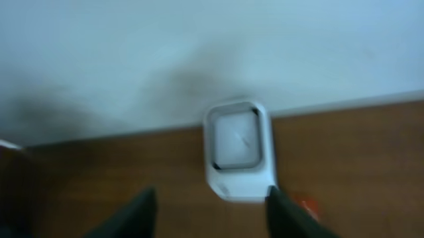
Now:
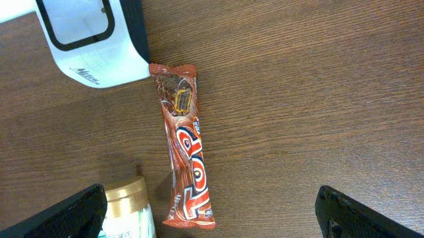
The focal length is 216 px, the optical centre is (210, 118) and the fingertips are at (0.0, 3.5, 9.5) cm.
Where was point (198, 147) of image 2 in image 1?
out of view
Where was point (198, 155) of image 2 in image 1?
out of view
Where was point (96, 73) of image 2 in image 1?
[233, 191]
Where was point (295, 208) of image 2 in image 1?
out of view
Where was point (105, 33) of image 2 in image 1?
[252, 163]
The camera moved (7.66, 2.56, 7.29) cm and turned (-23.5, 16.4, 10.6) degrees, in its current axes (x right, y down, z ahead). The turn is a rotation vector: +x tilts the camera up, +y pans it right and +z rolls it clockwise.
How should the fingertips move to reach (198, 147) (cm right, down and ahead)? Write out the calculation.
Same point in image 1: out of view, so can't triangulate
Estimated depth ≈ 21.6 cm
Right of the camera = (x - centre x) · depth / focal length = (198 - 210) · 21.6 / 216 = -1.2 cm
Down from the camera = (y - centre y) · depth / focal length = (147 - 118) · 21.6 / 216 = 2.9 cm
From the fingertips = (right, down, depth) - fingertips = (-1.2, 2.9, 21.6) - (0.0, 3.5, 9.5) = (-1.2, -0.6, 12.1) cm
Is that point where the fingertips would close? no
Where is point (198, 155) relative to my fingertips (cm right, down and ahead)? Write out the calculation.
Same point in image 1: out of view, so can't triangulate
Estimated depth ≈ 21.4 cm
Right of the camera = (x - centre x) · depth / focal length = (198 - 210) · 21.4 / 216 = -1.2 cm
Down from the camera = (y - centre y) · depth / focal length = (155 - 118) · 21.4 / 216 = 3.7 cm
From the fingertips = (right, down, depth) - fingertips = (-1.2, 3.7, 21.4) - (0.0, 3.5, 9.5) = (-1.2, 0.2, 11.9) cm
Is that point where the fingertips would close? no
